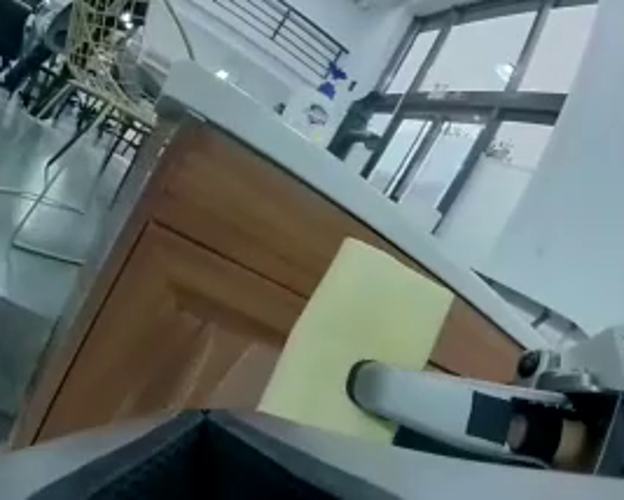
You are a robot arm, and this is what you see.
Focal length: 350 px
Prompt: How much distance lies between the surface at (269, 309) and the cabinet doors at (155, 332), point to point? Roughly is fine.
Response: About 0.09 m

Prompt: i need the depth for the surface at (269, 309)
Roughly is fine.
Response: About 0.27 m

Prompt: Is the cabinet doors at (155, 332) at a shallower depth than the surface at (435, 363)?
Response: Yes

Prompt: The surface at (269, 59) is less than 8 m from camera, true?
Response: Yes

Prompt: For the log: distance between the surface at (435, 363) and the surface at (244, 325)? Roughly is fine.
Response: About 0.23 m

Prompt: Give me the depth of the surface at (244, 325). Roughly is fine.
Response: About 0.27 m

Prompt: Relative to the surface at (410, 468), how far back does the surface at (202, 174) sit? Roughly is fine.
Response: About 0.14 m

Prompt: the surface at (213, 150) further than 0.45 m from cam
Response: No

